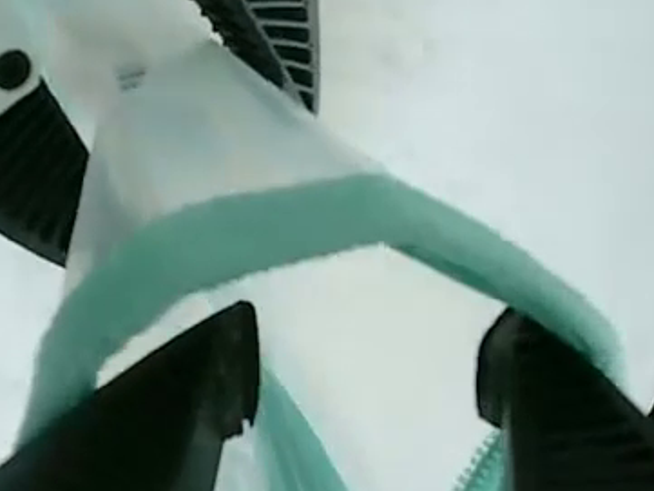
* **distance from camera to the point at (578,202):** 42 centimeters
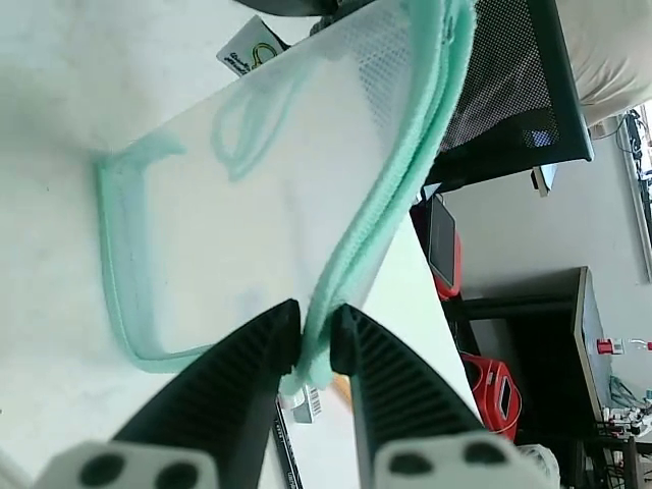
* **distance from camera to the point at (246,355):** 10 centimeters
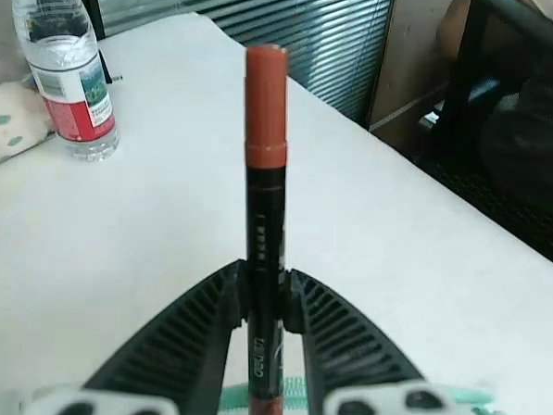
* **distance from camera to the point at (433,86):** 120 centimeters
